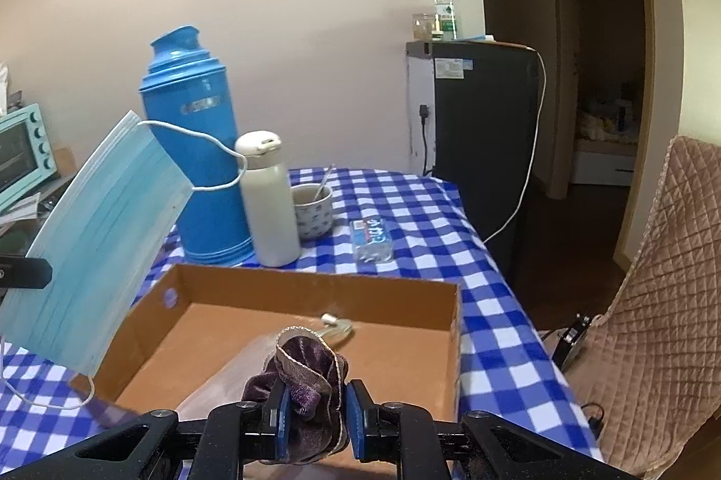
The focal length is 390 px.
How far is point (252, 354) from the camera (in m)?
0.37
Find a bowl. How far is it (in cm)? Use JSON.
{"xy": [313, 209], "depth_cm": 56.4}
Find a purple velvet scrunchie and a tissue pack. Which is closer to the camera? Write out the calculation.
Purple velvet scrunchie: pixel (306, 378), depth: about 12.8 cm
Tissue pack: pixel (372, 237), depth: about 52.9 cm
Compare the depths: 12.8 < 52.9
Closer: purple velvet scrunchie
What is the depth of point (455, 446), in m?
0.09
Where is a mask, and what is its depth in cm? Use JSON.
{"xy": [101, 253], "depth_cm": 24.3}
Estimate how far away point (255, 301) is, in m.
0.46
